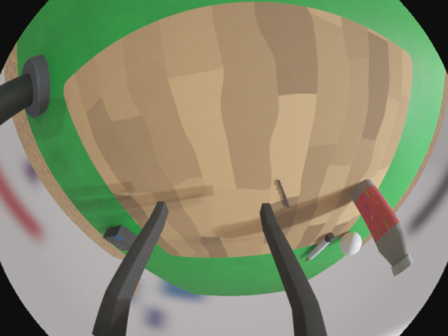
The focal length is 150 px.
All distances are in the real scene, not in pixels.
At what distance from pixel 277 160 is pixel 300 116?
0.047m

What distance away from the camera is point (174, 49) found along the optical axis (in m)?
0.081

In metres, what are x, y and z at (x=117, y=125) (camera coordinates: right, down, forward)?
(-0.103, -0.041, 0.116)

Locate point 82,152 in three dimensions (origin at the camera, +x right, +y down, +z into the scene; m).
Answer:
(-0.185, -0.021, 0.134)

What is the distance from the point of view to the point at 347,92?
0.091 meters

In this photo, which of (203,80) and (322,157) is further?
(322,157)

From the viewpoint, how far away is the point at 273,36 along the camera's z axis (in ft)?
0.242

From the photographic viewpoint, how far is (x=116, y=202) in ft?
0.623

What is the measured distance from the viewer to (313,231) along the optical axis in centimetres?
22.7

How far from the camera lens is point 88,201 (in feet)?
0.651

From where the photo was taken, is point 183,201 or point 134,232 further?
point 134,232

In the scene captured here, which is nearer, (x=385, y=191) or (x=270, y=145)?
(x=270, y=145)

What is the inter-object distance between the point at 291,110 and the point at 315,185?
0.325 ft

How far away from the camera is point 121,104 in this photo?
10.4 cm

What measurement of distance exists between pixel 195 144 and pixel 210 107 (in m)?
0.036

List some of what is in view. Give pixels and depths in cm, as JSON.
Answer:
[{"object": "marker", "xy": [321, 246], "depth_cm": 24.7}, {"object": "box", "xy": [120, 237], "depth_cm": 21.5}, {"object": "bottle", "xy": [376, 224], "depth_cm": 10.7}, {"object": "ball", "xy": [350, 243], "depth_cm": 21.5}]

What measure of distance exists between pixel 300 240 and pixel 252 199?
173 mm

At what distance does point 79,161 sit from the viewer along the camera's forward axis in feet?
0.470
